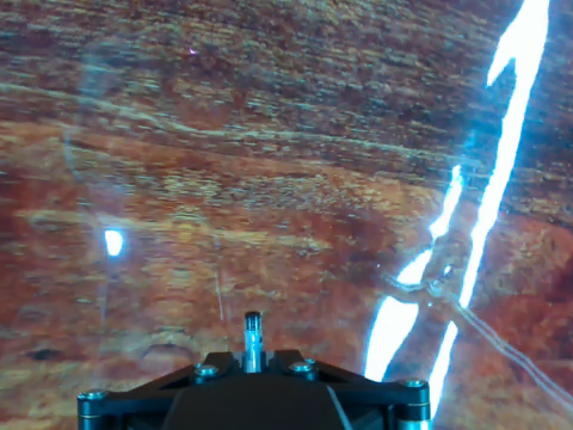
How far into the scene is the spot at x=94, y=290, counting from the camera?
Approximately 35.7 centimeters.
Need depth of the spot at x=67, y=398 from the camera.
Approximately 37.5 centimeters.
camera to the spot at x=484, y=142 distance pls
Approximately 39.8 centimeters.
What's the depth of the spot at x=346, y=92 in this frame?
Approximately 35.9 centimeters.
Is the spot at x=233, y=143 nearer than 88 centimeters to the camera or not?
Yep.
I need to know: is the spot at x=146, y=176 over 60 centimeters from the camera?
Nope.
